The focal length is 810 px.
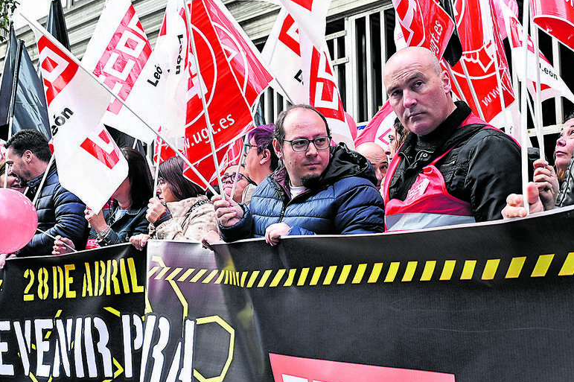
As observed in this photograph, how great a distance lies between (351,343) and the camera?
270cm

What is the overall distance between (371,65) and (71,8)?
28.7ft

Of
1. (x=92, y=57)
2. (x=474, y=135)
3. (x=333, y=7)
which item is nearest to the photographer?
(x=474, y=135)

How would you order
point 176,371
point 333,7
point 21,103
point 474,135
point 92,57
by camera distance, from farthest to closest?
point 333,7 > point 21,103 > point 92,57 > point 176,371 > point 474,135

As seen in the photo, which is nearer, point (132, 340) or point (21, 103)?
point (132, 340)

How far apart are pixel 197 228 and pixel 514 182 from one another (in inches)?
86.0

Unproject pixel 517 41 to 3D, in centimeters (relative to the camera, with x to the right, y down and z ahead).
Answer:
(177, -115, 621)

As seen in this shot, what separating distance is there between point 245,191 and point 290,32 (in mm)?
1222

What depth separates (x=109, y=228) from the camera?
16.6ft

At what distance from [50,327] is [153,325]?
955 mm

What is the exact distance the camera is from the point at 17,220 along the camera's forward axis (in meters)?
4.73

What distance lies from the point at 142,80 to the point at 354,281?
12.3 ft

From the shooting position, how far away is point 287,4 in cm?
419

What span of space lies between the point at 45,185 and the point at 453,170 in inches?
136

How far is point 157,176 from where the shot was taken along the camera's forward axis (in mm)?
4948

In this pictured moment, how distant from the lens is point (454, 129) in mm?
3078

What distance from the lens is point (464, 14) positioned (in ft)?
18.9

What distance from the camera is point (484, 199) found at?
9.30ft

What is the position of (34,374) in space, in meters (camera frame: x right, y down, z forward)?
(-1.38, 1.01, 4.52)

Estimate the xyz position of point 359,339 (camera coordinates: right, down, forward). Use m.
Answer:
(0.24, 0.49, 2.67)

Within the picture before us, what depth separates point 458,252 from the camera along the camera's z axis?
7.69 feet

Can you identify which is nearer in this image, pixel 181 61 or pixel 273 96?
pixel 181 61

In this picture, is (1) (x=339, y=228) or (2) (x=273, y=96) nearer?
(1) (x=339, y=228)
